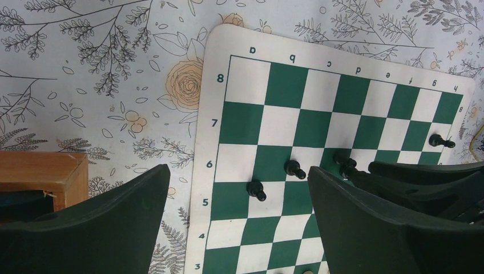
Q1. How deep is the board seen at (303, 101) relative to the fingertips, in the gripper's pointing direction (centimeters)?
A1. 9.2 cm

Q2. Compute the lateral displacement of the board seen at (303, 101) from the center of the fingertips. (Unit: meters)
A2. 0.058 m right

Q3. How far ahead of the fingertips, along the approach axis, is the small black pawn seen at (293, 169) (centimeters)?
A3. 4.9 cm

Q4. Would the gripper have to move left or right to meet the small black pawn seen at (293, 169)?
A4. right

